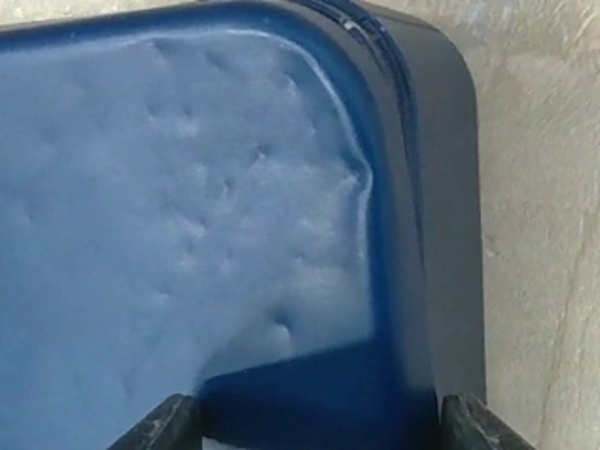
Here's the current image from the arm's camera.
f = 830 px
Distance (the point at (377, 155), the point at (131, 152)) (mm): 43
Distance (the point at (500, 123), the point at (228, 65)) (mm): 78
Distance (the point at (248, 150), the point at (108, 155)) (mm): 27
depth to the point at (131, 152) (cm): 14.0
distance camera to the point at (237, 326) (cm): 13.8
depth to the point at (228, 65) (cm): 13.0
